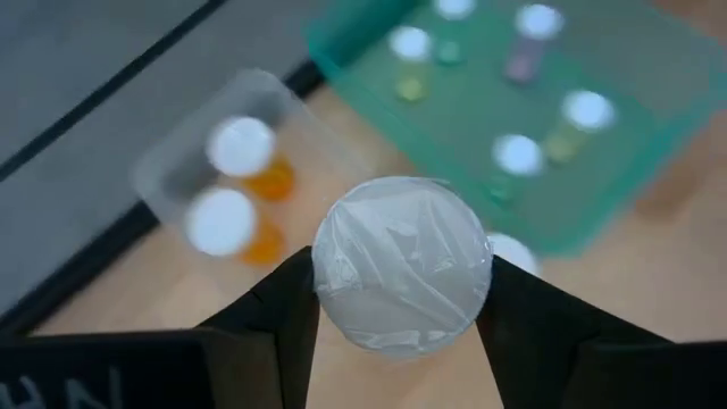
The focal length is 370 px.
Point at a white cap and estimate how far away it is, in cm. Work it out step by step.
Position in the image: (220, 226)
Endpoints: (210, 254), (231, 190)
Apparent size = √((231 − 210)² + (254 − 190)²) = 67 px
Actual size ≈ 4.4 cm
Distance from the camera = focal length × actual size / apparent size = 370 × 4.4 / 67 = 24.3 cm
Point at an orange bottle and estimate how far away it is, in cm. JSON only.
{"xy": [243, 153], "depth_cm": 25.2}
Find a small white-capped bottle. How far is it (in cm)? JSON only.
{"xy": [586, 109], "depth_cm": 25.0}
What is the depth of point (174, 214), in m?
0.317
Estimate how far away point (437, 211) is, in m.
0.095
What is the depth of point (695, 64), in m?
0.327
